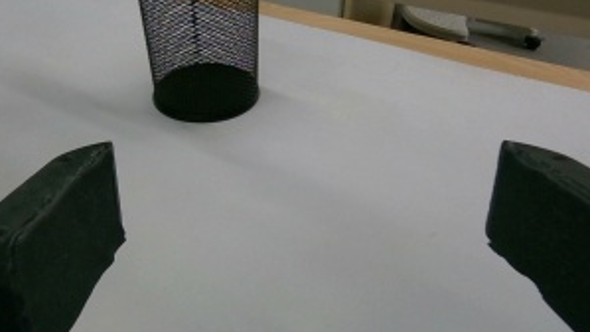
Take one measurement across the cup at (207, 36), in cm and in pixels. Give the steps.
Real size ≈ 7.6 cm
Edges: (145, 36), (257, 36)
Size in pixels = 257 − 145 = 112 px
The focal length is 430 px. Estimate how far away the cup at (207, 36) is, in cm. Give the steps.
Distance = focal length × real size / size in pixels = 430 × 7.6 / 112 = 29.2 cm
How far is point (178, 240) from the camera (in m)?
0.22
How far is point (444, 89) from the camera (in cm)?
35.0
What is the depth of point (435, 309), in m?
0.19
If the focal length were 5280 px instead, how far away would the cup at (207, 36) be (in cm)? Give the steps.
Distance = focal length × real size / size in pixels = 5280 × 7.6 / 112 = 358.3 cm
